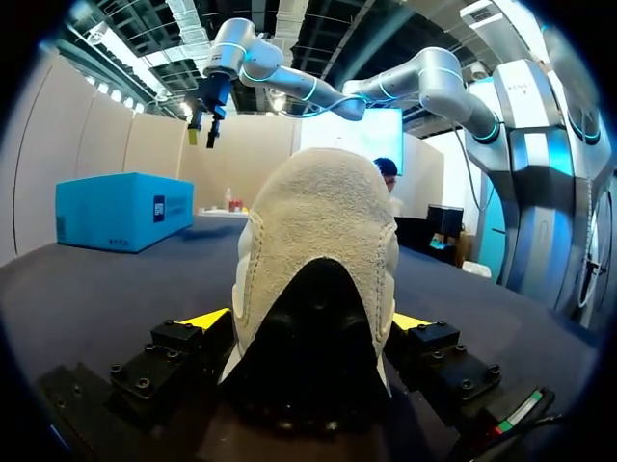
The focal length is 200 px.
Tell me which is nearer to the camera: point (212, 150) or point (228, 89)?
point (228, 89)

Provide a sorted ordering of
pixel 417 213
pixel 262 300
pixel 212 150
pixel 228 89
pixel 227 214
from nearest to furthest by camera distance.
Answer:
pixel 262 300, pixel 228 89, pixel 227 214, pixel 212 150, pixel 417 213

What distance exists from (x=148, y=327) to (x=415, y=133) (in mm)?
5338

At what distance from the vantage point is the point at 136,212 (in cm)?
25.8

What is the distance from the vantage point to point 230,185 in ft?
7.14

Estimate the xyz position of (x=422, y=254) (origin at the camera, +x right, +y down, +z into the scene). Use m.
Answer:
(0.298, 0.050, 0.464)

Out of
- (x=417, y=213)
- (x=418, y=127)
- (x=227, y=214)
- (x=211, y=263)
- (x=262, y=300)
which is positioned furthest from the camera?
(x=418, y=127)

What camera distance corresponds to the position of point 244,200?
2211mm

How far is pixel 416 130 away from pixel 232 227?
16.382 feet

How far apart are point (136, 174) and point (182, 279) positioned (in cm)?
20.6

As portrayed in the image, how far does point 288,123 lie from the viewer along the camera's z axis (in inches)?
85.01

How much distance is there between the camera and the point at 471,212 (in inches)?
80.21

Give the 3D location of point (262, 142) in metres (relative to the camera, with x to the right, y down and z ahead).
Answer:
(-0.512, -1.072, 2.152)

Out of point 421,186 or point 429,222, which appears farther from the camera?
point 421,186

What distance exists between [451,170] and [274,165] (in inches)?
100.86

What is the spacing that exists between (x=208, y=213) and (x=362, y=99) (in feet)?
5.15

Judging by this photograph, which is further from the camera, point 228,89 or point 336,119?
point 336,119

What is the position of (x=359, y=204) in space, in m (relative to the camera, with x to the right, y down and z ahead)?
(0.020, -0.012, 0.076)

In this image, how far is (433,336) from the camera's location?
0.06 meters

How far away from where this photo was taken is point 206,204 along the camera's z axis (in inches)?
86.24

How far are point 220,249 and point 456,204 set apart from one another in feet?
10.05

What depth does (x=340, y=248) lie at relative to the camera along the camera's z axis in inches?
2.88

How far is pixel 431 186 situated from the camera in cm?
236.9
